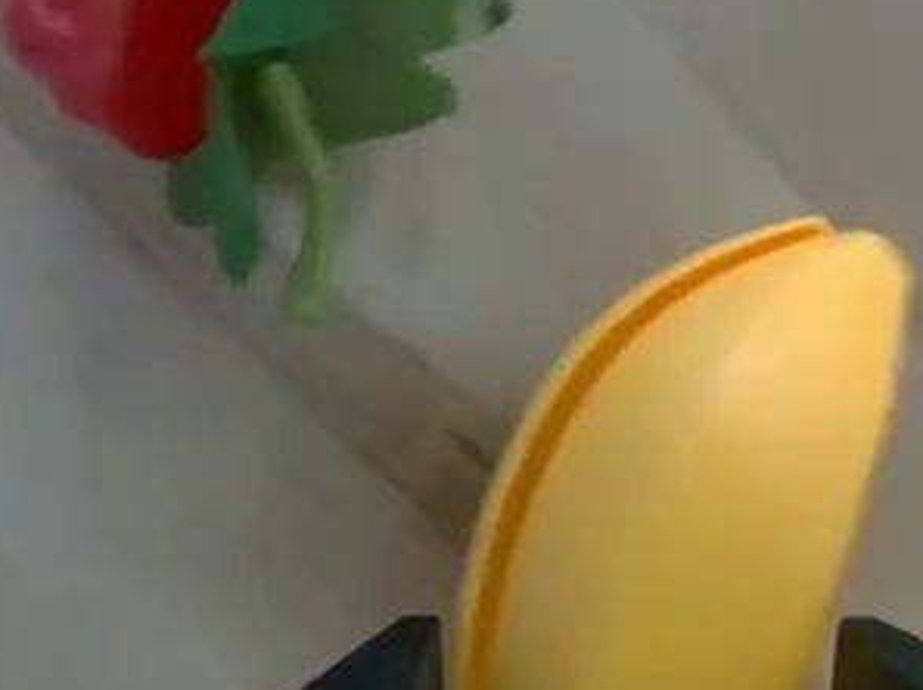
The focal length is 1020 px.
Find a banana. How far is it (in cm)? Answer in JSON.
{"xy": [651, 663], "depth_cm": 9.3}
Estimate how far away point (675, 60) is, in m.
0.105
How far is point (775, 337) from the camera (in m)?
0.092
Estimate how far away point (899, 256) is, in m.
0.109
